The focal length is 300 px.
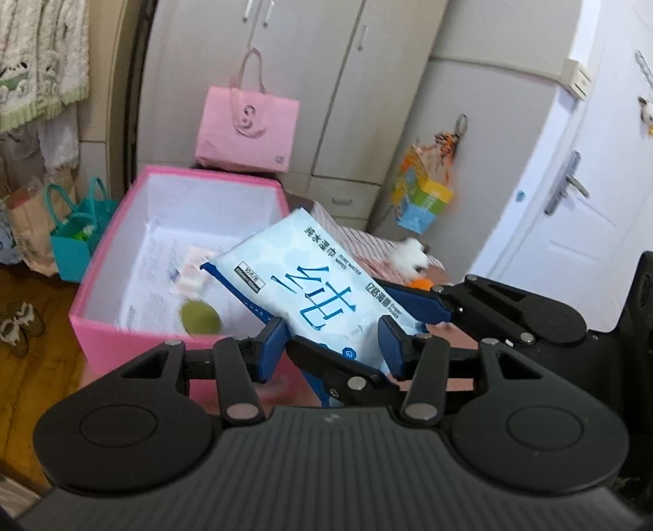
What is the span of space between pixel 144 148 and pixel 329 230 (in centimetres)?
79.5

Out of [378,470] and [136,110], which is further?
[136,110]

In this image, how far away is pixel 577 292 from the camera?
107.3 centimetres

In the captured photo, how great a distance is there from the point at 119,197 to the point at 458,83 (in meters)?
1.489

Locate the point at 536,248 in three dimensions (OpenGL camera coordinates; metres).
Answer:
(0.685, 0.013, -0.841)

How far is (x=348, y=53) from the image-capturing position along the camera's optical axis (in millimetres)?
946

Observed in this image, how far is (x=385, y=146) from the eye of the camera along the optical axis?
1.245m

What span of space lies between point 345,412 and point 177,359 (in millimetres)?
54

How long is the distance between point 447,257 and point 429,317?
842mm

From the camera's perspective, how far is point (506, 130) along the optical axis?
72.9cm

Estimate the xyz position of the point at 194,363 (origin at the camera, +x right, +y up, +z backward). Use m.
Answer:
(-0.045, -0.037, -0.088)

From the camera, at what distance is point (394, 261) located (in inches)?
19.64

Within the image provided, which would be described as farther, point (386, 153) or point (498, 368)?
point (386, 153)

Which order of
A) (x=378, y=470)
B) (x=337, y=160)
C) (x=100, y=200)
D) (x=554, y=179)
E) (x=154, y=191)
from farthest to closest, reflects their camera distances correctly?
1. (x=337, y=160)
2. (x=100, y=200)
3. (x=554, y=179)
4. (x=154, y=191)
5. (x=378, y=470)

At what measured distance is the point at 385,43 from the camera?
952 millimetres

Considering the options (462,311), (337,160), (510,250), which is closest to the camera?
(462,311)

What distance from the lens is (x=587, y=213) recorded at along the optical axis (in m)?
0.796

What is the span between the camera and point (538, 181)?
0.691 metres

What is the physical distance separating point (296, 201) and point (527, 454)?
27.31 inches

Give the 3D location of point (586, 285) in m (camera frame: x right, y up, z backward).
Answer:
(1.228, -0.161, -1.063)

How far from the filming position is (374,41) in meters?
0.937

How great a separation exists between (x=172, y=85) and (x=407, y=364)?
1095 mm

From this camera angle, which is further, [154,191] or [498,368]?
[154,191]
